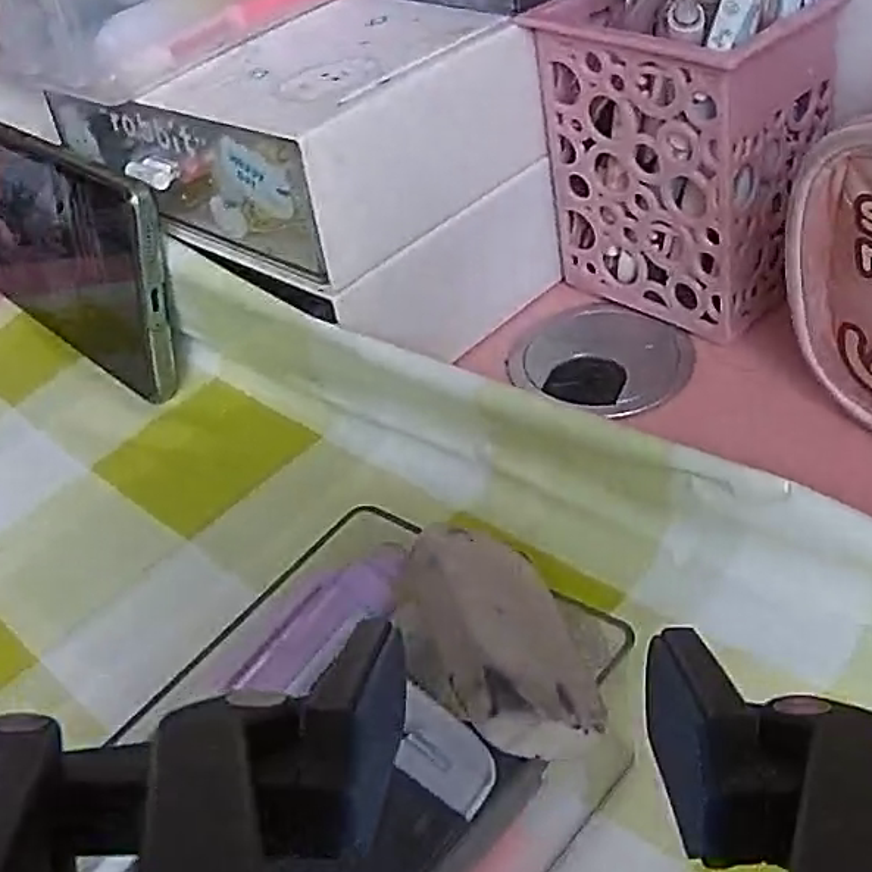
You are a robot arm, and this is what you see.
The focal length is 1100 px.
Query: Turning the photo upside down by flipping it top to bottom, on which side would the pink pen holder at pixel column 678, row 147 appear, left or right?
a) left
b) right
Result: b)
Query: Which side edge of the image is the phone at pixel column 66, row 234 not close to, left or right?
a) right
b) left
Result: a)
